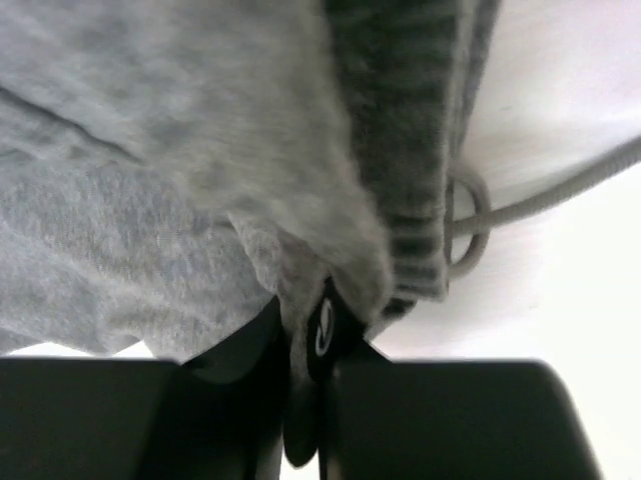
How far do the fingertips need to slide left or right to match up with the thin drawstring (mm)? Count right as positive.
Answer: +96
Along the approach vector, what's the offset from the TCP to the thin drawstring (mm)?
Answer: 11
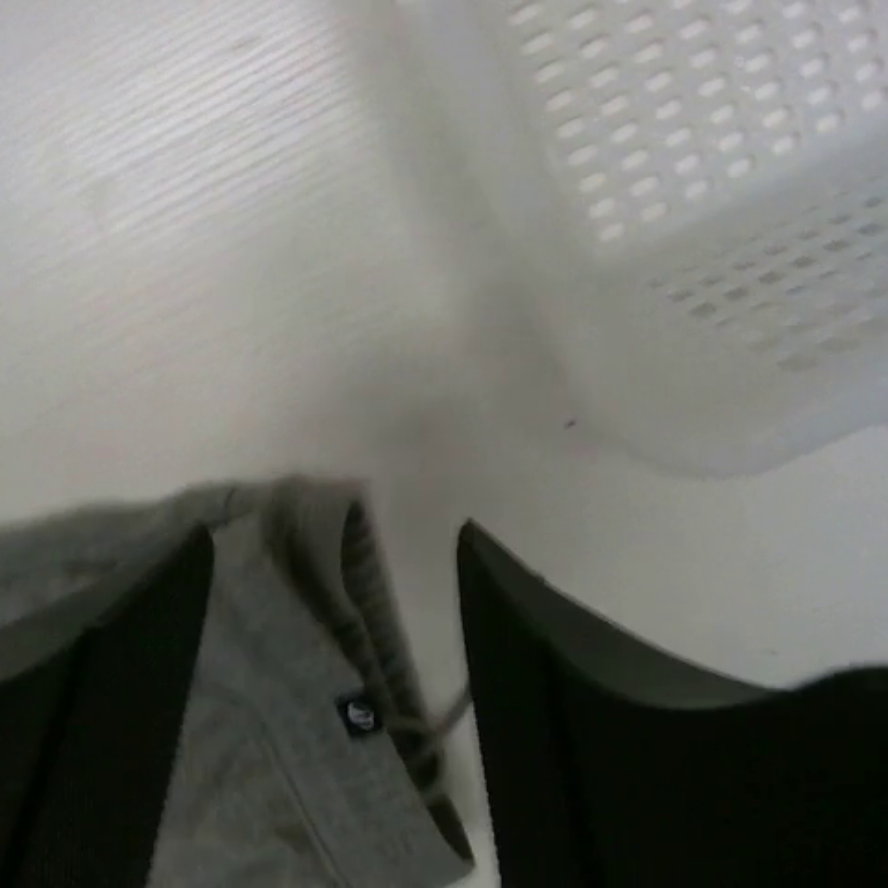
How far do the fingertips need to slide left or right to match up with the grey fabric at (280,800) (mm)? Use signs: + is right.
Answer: -26
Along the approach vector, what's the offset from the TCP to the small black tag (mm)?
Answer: 12
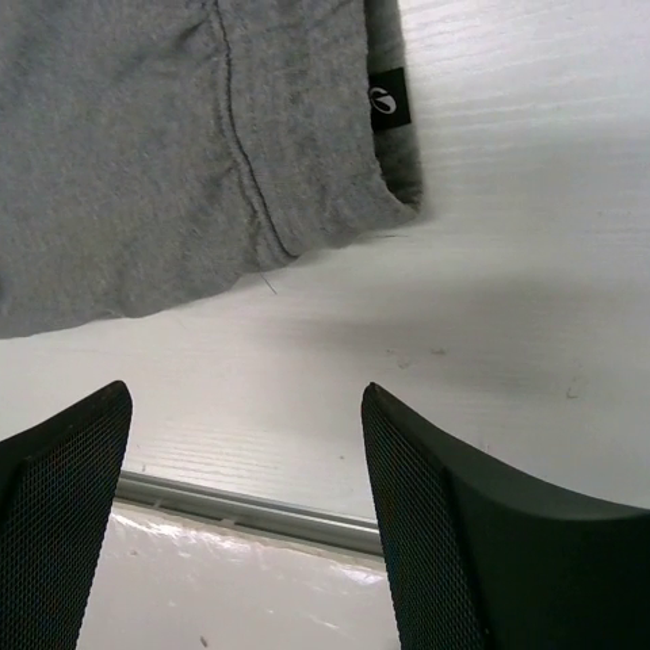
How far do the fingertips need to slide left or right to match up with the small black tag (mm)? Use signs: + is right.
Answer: +45
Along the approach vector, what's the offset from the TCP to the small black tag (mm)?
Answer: 86
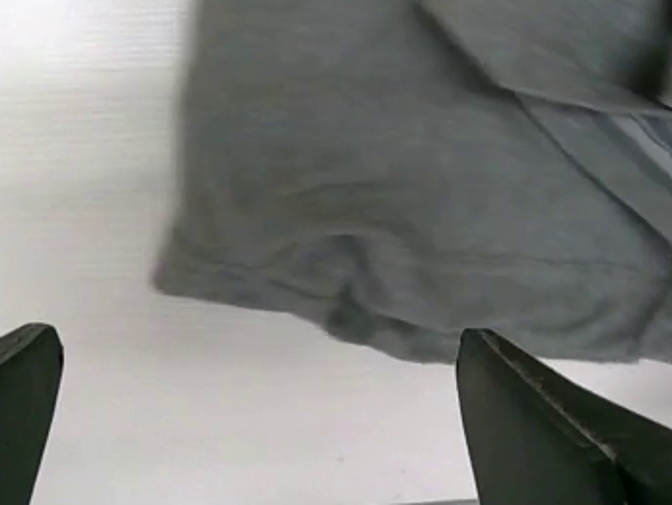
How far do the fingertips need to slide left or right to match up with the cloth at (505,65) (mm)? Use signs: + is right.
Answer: +80
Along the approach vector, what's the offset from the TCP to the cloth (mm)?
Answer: 133
